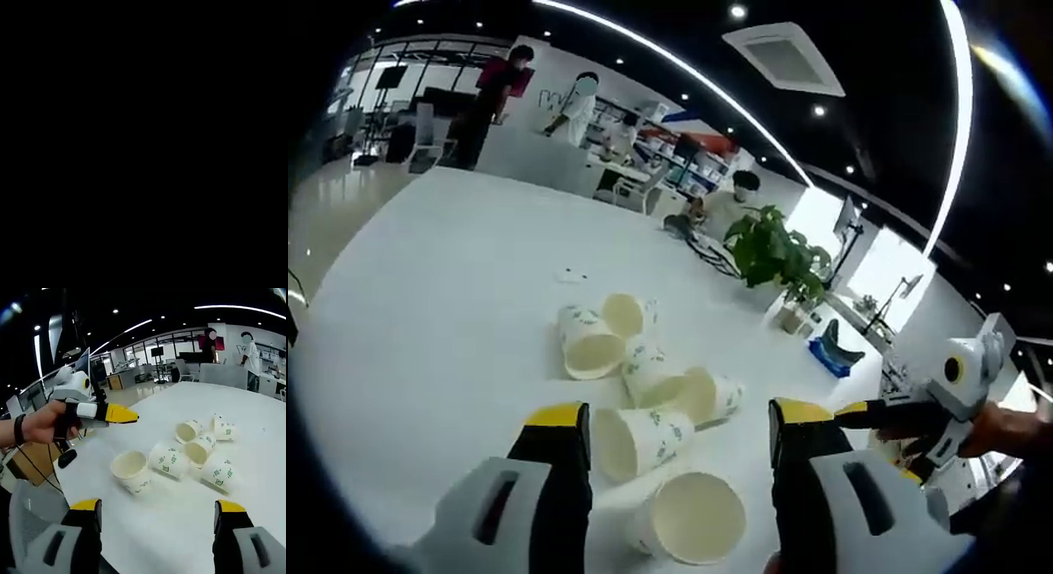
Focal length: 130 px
Give me the direct distance from the surface at x=228, y=404 to the surface at x=67, y=438.
A: 333 millimeters B: 79 millimeters C: 687 millimeters D: 162 millimeters
-> C
How far off is the surface at x=121, y=428 from whoever took this picture?
A: 254 millimeters B: 120 millimeters C: 539 millimeters
-> C
Depth check: is the surface at x=228, y=404 in front of the surface at x=98, y=367 from the camera's point of view?
A: Yes B: No
-> A
Can you tell how far the surface at x=67, y=438 is from the camera?
A: 111 millimeters B: 232 millimeters
-> B
